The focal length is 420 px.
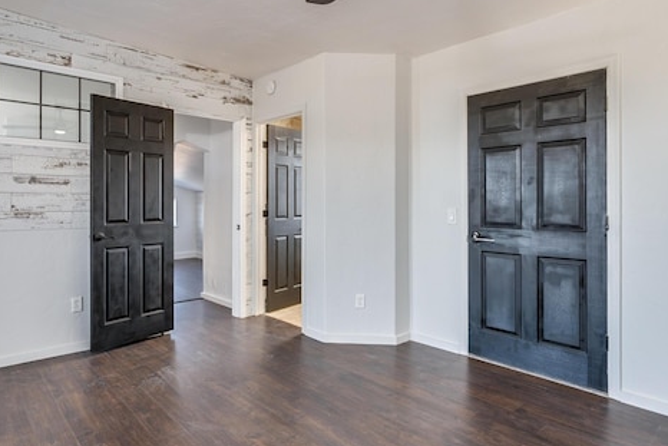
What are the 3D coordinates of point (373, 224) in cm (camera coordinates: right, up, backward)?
(34, -1, -382)

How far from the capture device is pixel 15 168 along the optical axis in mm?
2949

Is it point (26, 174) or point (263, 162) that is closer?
point (26, 174)

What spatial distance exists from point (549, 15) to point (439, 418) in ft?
9.15

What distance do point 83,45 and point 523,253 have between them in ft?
12.6

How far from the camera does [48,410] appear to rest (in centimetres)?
239

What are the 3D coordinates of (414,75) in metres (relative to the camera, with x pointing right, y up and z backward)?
(0.72, 1.34, -3.89)

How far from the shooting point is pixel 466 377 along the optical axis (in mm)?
3190

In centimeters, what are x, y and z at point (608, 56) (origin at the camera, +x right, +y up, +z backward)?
(176, 108, -290)

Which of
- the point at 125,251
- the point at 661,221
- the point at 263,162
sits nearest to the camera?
the point at 661,221

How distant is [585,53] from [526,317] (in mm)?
1884

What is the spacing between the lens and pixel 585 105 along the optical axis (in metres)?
2.99

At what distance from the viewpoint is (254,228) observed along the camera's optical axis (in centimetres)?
456

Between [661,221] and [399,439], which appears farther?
[661,221]

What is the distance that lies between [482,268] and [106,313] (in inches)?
121

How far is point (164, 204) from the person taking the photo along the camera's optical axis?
3.75m

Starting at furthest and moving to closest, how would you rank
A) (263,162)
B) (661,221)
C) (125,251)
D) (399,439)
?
(263,162), (125,251), (661,221), (399,439)

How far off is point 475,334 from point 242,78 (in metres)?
3.36

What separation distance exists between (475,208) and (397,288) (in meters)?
0.95

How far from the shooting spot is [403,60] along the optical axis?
382 centimetres

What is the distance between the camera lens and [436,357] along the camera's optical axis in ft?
11.7

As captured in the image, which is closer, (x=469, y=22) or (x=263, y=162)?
(x=469, y=22)

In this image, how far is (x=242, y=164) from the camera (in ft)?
14.8
